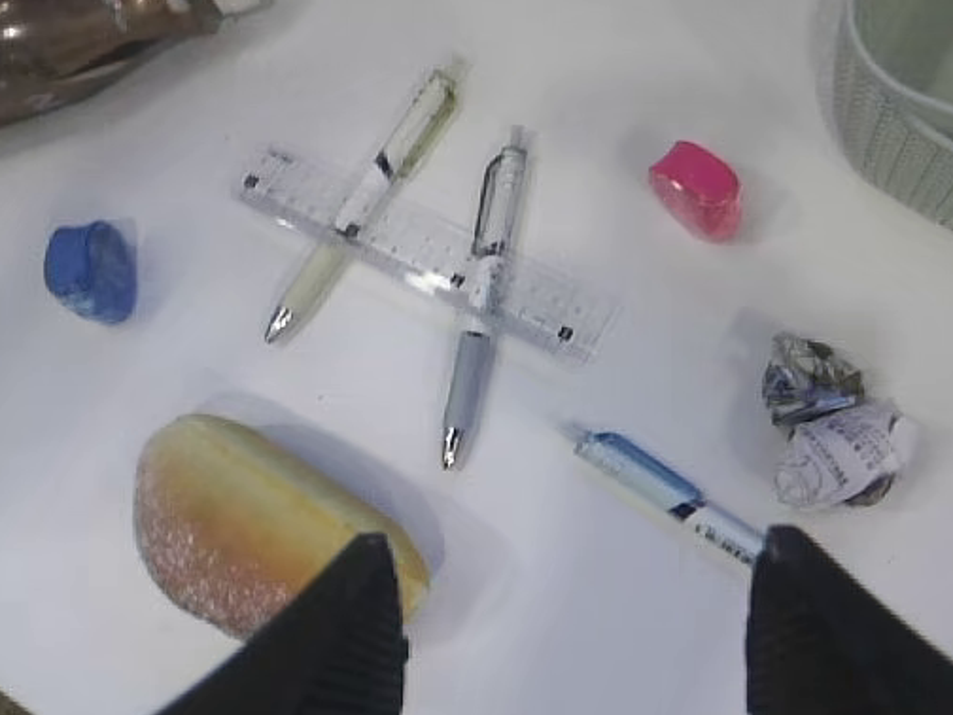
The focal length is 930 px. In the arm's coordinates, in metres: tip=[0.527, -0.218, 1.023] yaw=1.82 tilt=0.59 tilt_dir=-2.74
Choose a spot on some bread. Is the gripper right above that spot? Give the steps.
Bread: at (239, 521)
Spot straight below the gripper: (621, 526)
Offset right in the image: about -0.124 m
Offset up in the image: about 0.005 m
Image right, in the arm's axes = (cos(yaw), sin(yaw)) = (cos(1.82), sin(1.82)) = (-0.247, 0.969)
Image up, in the arm's axes = (-sin(yaw), cos(yaw)) = (-0.969, -0.247)
Move = offset right * image right + offset up * image up = -0.124 * (-0.247, 0.969) + 0.005 * (-0.969, -0.247) = (0.026, -0.121) m
Goal = tip + move = (0.527, -0.218) + (0.026, -0.121) = (0.553, -0.339) m
Length of the move = sqrt(0.026^2 + (-0.121)^2) = 0.124 m
Lined up (within 0.02 m)? 0.124 >= 0.02, so no
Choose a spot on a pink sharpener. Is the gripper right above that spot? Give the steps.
Pink sharpener: at (693, 180)
Spot straight below the gripper: (621, 526)
Offset right in the image: about 0.031 m
Offset up in the image: about 0.129 m
Image right, in the arm's axes = (cos(yaw), sin(yaw)) = (cos(1.82), sin(1.82)) = (-0.247, 0.969)
Image up, in the arm's axes = (-sin(yaw), cos(yaw)) = (-0.969, -0.247)
Move = offset right * image right + offset up * image up = 0.031 * (-0.247, 0.969) + 0.129 * (-0.969, -0.247) = (-0.133, -0.002) m
Goal = tip + move = (0.527, -0.218) + (-0.133, -0.002) = (0.394, -0.220) m
Length of the move = sqrt((-0.133)^2 + (-0.002)^2) = 0.133 m
Lined up (within 0.02 m)? 0.133 >= 0.02, so no
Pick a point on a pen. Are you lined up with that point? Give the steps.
Pen: at (507, 169)
Spot straight below the gripper: (621, 526)
Offset right in the image: about -0.044 m
Offset up in the image: about 0.147 m
Image right, in the arm's axes = (cos(yaw), sin(yaw)) = (cos(1.82), sin(1.82)) = (-0.247, 0.969)
Image up, in the arm's axes = (-sin(yaw), cos(yaw)) = (-0.969, -0.247)
Move = offset right * image right + offset up * image up = -0.044 * (-0.247, 0.969) + 0.147 * (-0.969, -0.247) = (-0.132, -0.079) m
Goal = tip + move = (0.527, -0.218) + (-0.132, -0.079) = (0.395, -0.297) m
Length of the move = sqrt((-0.132)^2 + (-0.079)^2) = 0.154 m
Lined up (within 0.02 m)? 0.154 >= 0.02, so no
